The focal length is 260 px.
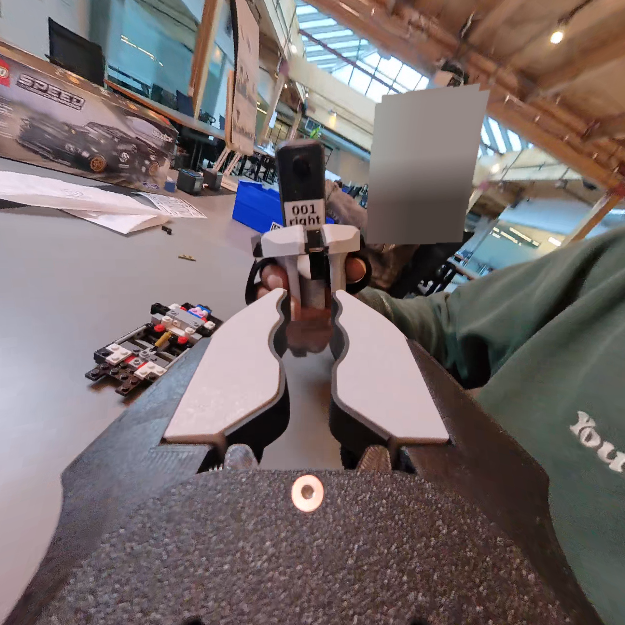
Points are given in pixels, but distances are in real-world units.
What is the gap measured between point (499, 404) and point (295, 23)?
7.268 metres

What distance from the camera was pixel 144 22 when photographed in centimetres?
417.8

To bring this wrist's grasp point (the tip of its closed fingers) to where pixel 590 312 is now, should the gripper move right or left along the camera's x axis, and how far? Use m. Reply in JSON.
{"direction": "right", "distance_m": 0.237}

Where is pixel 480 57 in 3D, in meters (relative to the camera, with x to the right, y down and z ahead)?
(2.395, -3.644, 3.742)

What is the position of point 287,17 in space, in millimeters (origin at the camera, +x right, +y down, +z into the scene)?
(-459, -5447, 4835)

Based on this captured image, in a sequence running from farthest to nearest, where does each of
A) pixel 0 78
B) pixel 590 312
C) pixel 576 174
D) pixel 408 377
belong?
1. pixel 576 174
2. pixel 0 78
3. pixel 590 312
4. pixel 408 377

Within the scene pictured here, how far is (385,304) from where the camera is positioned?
0.340m

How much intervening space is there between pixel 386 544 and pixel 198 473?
3.8cm

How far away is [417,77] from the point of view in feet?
16.168

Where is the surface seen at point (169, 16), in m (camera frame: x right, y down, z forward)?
(-2.339, -4.835, 4.277)

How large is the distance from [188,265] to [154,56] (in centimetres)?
633.1

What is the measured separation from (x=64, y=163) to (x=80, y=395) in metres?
0.504

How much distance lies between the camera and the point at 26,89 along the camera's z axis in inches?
14.96

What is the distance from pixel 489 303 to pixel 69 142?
0.696 m

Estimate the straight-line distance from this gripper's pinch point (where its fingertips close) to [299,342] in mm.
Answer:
92

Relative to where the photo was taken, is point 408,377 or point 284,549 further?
point 408,377

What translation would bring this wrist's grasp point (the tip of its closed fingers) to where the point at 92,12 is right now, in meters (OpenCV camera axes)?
(-3.270, -4.464, 3.763)

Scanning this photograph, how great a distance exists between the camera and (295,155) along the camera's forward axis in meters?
0.233

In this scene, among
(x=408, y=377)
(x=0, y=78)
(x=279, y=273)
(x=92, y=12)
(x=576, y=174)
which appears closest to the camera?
(x=408, y=377)

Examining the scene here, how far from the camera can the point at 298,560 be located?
0.134 ft

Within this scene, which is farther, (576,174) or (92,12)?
(576,174)

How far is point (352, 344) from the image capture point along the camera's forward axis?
9.1 centimetres

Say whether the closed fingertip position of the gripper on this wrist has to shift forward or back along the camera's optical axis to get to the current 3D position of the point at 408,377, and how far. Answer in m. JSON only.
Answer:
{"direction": "back", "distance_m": 0.065}

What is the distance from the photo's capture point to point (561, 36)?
2.954m

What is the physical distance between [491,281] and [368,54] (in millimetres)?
6806

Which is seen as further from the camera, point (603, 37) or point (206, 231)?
point (603, 37)

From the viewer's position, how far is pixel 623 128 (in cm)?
356.9
